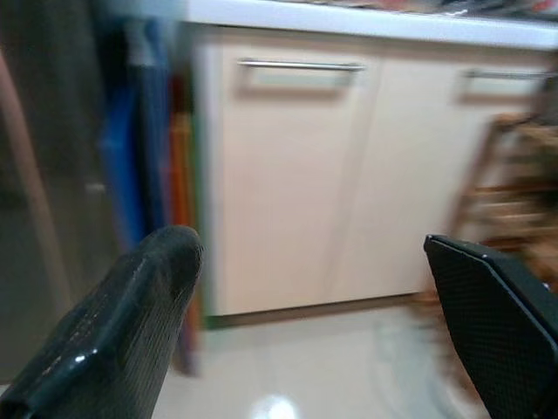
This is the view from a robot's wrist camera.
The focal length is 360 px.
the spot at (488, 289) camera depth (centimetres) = 7
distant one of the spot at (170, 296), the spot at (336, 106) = spot at (336, 106)
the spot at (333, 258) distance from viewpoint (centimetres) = 87
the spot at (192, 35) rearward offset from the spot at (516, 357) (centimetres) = 48
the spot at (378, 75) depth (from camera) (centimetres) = 64
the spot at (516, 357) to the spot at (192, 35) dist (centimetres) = 59
